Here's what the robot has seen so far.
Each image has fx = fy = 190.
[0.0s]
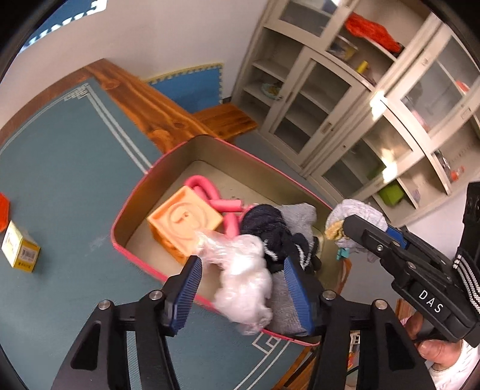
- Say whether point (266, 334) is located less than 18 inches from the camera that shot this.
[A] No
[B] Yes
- [B] Yes
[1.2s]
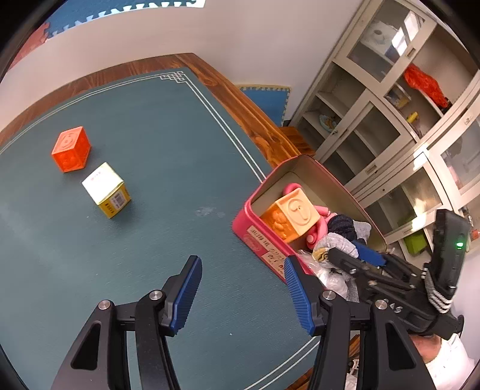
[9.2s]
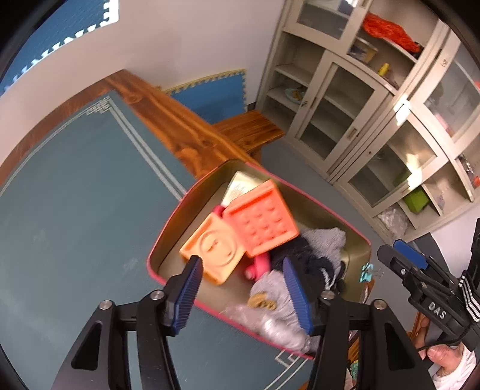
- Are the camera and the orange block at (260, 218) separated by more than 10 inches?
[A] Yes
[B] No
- [B] No
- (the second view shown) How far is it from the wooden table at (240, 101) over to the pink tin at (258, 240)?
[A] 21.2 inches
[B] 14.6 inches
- [B] 14.6 inches
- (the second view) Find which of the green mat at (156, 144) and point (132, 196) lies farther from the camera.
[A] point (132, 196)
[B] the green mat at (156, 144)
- [B] the green mat at (156, 144)
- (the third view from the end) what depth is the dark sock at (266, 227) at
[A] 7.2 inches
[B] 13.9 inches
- [A] 7.2 inches
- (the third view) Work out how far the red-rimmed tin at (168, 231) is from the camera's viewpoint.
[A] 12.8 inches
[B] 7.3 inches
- [B] 7.3 inches
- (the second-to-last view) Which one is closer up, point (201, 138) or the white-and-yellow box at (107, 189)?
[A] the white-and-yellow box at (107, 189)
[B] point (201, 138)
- [A] the white-and-yellow box at (107, 189)
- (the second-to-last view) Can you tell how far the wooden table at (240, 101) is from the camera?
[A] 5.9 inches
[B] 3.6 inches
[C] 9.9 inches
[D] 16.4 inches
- [D] 16.4 inches
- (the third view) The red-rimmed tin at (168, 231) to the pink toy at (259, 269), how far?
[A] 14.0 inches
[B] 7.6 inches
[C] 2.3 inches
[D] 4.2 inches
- [D] 4.2 inches
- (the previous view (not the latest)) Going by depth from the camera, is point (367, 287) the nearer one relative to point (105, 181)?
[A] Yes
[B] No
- [A] Yes
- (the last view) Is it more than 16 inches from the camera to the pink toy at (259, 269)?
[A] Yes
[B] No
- [B] No
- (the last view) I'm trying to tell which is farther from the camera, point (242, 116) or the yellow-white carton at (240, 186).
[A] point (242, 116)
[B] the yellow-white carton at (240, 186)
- [A] point (242, 116)
